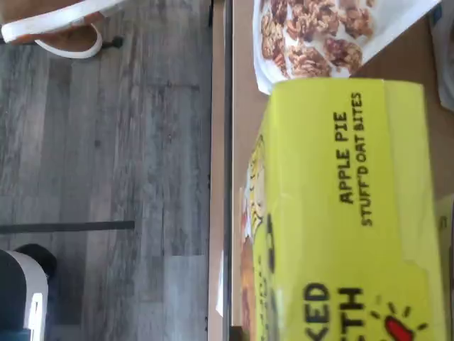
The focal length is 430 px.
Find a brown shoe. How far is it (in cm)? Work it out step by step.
Location: (81, 42)
Edge pixels: (48, 50), (101, 38)
Size in the image = √((101 − 48)² + (50 − 38)²) = 54 px
Physical size ≈ 13.7 cm
Distance from the camera = focal length × physical size ÷ size in the image = 430 × 13.7 ÷ 54 = 109.1 cm
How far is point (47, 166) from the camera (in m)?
1.01
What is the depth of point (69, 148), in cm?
102.8
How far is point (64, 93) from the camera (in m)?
1.06
